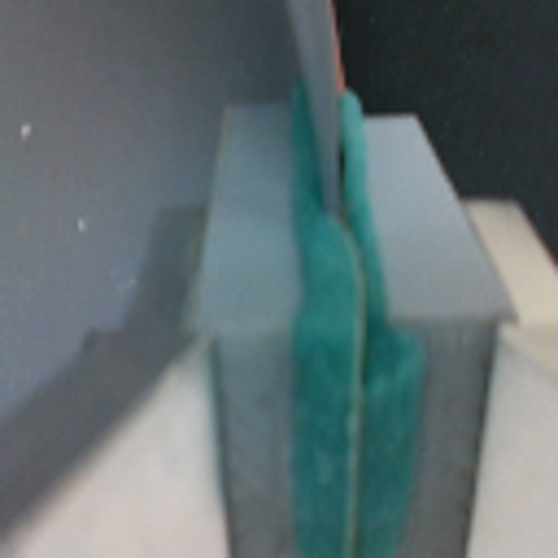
[request] Camera-to-spot at column 477, row 67 range?
A: 0.16 m B: 0.11 m
[reply] A
[request] How far off is the spot at column 381, row 93 from whoever took this picture?
A: 0.09 m B: 0.16 m
[reply] B
[request] What's the camera's distance to the spot at column 464, row 54?
A: 0.08 m B: 0.16 m C: 0.23 m D: 0.11 m
[reply] B
[request] Estimate the camera's range to the spot at column 538, row 115.
A: 0.09 m B: 0.16 m C: 0.29 m D: 0.05 m
[reply] B
[request] Say the depth of the spot at column 529, row 141.
A: 0.17 m B: 0.24 m C: 0.12 m
[reply] A
[request] what depth is the spot at column 525, row 128 at
A: 0.17 m B: 0.24 m
[reply] A
